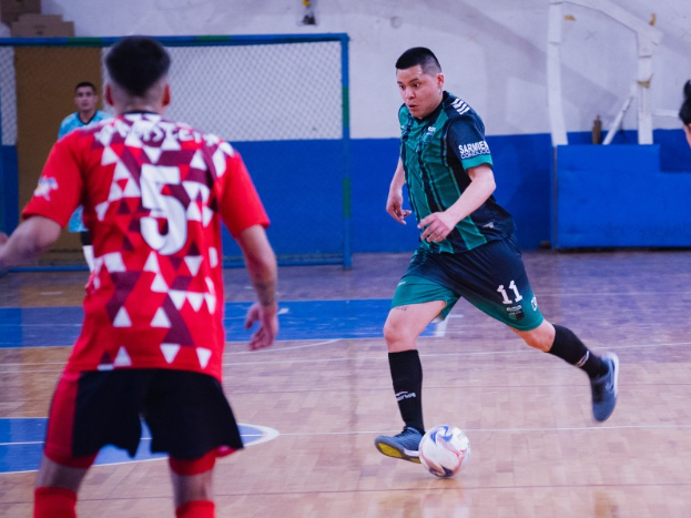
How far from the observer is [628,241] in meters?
29.0

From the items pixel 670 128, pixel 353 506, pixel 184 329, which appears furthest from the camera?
pixel 670 128

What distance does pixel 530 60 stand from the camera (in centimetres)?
3023

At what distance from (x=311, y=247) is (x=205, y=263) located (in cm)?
2462

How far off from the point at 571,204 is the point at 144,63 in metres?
23.5

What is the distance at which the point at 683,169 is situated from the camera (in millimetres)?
30389

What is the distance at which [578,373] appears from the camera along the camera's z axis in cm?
1382

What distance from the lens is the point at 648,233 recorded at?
94.9 ft

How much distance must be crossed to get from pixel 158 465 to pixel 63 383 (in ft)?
14.6

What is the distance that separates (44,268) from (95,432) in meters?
21.3

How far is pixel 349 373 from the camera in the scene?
14226 mm

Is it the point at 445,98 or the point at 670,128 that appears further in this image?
the point at 670,128

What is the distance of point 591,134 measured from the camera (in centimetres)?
3032

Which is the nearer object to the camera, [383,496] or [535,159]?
[383,496]

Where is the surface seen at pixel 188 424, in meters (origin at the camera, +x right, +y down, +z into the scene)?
(-0.45, 0.47, 5.62)

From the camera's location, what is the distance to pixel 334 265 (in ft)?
92.5

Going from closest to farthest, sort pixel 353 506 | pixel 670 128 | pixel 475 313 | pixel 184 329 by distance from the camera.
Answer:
1. pixel 184 329
2. pixel 353 506
3. pixel 475 313
4. pixel 670 128

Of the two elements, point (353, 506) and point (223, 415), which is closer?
point (223, 415)

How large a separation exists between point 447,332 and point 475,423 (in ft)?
20.3

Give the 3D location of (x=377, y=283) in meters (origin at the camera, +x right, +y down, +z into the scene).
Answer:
(0.39, 0.30, 24.00)

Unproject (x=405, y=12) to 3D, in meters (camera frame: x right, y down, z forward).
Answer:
(0.92, -3.77, 30.07)

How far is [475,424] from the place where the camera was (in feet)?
37.0

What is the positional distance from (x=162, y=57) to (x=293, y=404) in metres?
6.85
